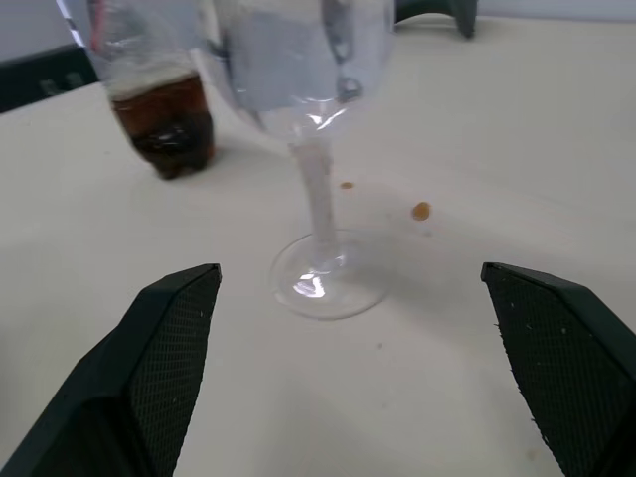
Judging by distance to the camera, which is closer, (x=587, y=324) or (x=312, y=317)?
(x=587, y=324)

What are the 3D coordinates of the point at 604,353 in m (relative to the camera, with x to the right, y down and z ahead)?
(0.046, 0.018, 0.062)

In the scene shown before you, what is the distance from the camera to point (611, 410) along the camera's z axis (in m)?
0.060

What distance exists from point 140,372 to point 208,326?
0.033 metres

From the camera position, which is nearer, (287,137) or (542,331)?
(542,331)

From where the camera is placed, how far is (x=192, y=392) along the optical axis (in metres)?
0.080

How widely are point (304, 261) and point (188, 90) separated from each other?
6.91 inches

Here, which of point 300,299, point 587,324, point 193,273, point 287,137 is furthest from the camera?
point 300,299

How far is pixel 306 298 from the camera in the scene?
213 mm

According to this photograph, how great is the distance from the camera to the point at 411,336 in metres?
0.185

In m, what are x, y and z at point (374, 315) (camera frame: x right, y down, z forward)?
(0.031, 0.039, 0.198)

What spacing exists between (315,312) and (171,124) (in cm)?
20.0

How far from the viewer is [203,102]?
1.058ft

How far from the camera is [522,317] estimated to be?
0.085m

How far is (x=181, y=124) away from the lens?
312mm

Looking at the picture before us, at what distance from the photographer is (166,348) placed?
0.067 metres

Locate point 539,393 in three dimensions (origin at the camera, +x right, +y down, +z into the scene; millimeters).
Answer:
(45, 31, 78)

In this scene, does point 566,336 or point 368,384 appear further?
point 368,384

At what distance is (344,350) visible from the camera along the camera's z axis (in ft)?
0.609

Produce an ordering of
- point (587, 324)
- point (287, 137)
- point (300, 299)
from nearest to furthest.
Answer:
point (587, 324)
point (287, 137)
point (300, 299)

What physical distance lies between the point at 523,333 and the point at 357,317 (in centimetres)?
11.8

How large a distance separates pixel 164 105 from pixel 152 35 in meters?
0.049

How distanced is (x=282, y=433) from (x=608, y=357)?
0.122 metres
